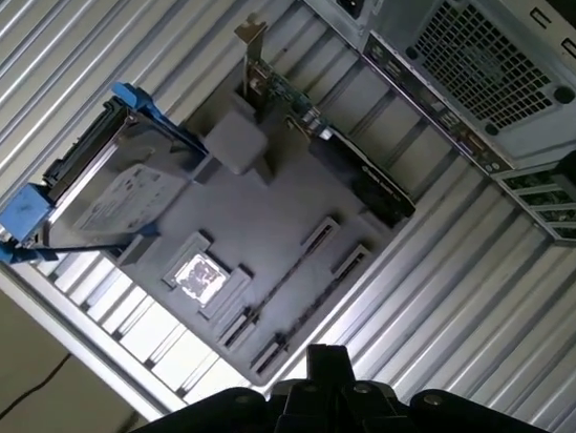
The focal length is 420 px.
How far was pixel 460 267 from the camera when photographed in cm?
37.3

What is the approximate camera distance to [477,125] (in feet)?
1.024

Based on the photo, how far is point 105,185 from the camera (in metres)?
0.248

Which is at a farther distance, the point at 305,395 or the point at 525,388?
the point at 525,388

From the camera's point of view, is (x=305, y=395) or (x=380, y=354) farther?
(x=380, y=354)

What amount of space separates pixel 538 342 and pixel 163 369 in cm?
34.8

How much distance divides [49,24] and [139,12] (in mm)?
82

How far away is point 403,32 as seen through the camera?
291mm

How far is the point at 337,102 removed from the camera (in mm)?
377

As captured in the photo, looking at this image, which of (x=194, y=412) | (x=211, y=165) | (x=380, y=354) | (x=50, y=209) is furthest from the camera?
(x=380, y=354)

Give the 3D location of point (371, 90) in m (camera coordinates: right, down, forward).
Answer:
(0.076, -0.113, 0.377)

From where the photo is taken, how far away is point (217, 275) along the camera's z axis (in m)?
0.360

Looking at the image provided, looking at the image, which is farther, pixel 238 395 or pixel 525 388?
pixel 525 388

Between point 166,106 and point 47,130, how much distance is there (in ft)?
0.363

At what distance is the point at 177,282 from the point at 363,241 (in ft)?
0.548

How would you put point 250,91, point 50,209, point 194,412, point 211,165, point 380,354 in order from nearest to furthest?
point 194,412, point 50,209, point 250,91, point 211,165, point 380,354

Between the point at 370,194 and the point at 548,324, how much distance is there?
0.219 metres

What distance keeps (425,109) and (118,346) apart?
34.7 centimetres

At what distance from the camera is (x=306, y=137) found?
0.332 metres

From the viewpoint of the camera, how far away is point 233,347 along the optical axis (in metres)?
0.367

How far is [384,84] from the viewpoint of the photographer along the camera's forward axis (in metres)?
0.376

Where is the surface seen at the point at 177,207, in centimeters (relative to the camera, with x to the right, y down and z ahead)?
(-9.7, -0.8, 37.0)

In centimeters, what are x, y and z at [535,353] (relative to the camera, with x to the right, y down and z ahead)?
(23.0, 12.7, 37.2)
